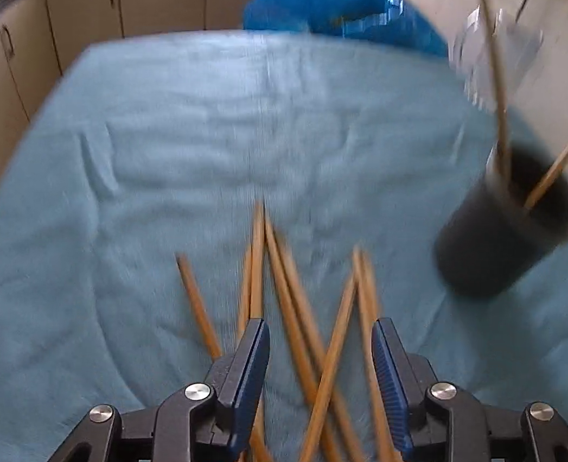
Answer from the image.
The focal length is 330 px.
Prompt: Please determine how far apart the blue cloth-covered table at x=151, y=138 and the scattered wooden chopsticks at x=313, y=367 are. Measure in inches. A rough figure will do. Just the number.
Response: 10

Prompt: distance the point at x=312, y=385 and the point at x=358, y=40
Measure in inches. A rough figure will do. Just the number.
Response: 22

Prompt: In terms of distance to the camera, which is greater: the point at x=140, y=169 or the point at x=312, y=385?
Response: point at x=140, y=169

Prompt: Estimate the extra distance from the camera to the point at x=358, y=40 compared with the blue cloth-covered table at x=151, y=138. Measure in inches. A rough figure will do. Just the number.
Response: 9

